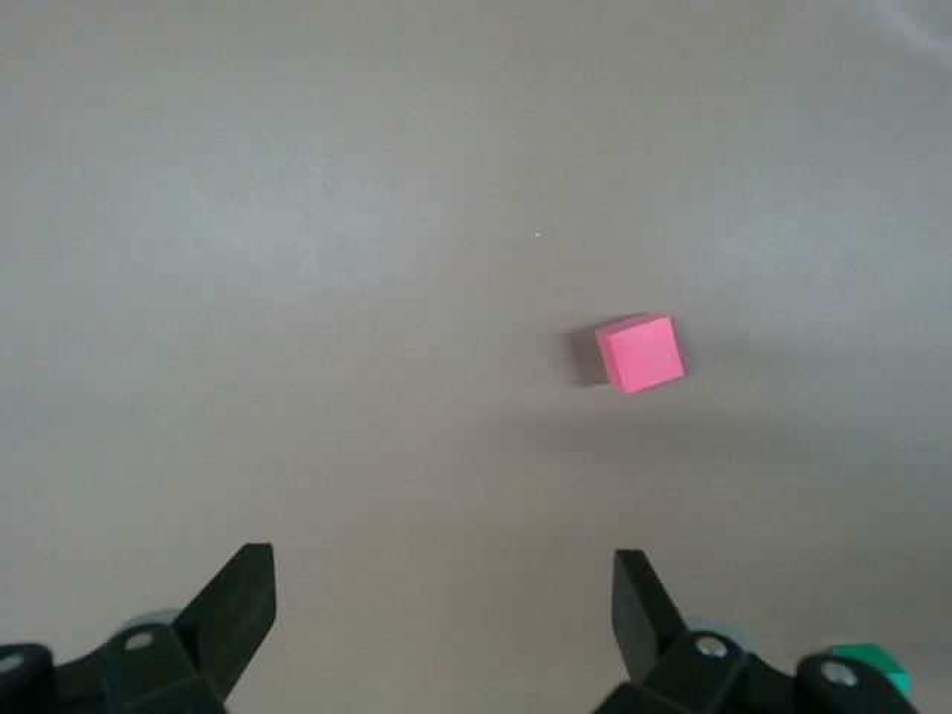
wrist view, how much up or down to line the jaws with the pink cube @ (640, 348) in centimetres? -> Up: 4.3 centimetres
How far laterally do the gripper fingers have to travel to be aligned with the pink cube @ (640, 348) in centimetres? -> Right: 16.0 centimetres
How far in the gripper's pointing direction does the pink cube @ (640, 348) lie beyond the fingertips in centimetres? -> 38.4 centimetres
